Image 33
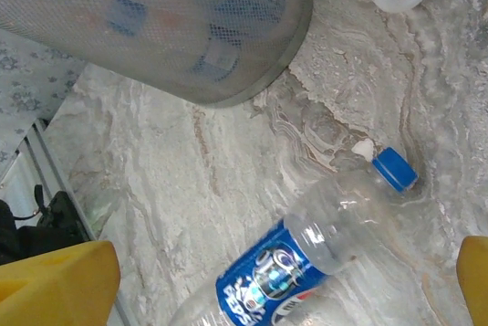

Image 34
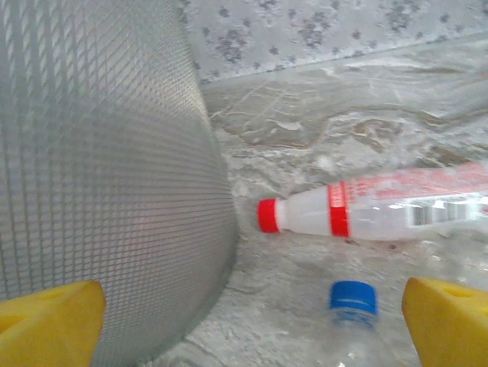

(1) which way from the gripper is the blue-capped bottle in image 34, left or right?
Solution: right
